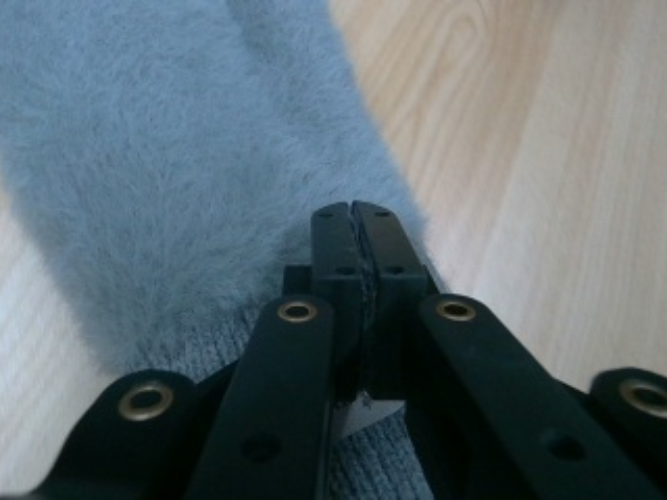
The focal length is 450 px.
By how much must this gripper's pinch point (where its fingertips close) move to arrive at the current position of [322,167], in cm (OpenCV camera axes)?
(-1.0, -2.7, 2.5)

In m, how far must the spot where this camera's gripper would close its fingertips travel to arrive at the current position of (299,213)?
0.03

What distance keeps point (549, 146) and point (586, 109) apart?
0.090 ft

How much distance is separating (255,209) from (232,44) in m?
0.06

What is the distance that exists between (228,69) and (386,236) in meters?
0.08

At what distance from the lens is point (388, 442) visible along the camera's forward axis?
0.09 meters

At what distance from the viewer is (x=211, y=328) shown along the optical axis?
4.16 inches

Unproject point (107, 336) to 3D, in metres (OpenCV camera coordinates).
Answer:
(-0.053, 0.020, 0.105)

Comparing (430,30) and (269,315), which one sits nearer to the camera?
(269,315)

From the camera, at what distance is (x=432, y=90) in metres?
0.17

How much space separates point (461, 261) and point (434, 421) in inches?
3.15

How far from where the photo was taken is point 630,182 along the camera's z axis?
0.556 feet

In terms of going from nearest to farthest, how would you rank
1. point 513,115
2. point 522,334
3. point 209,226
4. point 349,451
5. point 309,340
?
point 309,340 → point 349,451 → point 209,226 → point 522,334 → point 513,115

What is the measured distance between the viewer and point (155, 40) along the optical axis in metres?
0.14

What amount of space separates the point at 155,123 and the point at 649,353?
6.61 inches

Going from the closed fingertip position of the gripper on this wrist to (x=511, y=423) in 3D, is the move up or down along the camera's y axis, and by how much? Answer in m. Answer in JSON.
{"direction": "down", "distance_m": 0.018}

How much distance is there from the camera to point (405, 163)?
15.3 centimetres

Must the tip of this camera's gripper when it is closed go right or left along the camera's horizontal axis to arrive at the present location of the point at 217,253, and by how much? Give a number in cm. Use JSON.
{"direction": "left", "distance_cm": 3.6}

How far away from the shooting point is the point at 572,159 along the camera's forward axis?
6.60 inches

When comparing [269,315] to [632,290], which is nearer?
[269,315]

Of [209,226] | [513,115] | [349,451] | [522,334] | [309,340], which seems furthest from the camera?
[513,115]

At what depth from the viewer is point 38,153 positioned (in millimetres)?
117

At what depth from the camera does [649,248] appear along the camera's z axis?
0.16 m

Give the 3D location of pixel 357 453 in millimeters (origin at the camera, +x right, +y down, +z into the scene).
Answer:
(5, 41, 91)

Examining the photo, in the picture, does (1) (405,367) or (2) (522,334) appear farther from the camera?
(2) (522,334)

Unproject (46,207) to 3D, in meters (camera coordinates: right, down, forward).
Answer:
(-0.073, -0.011, 0.112)

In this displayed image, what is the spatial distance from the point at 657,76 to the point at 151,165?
20.4cm
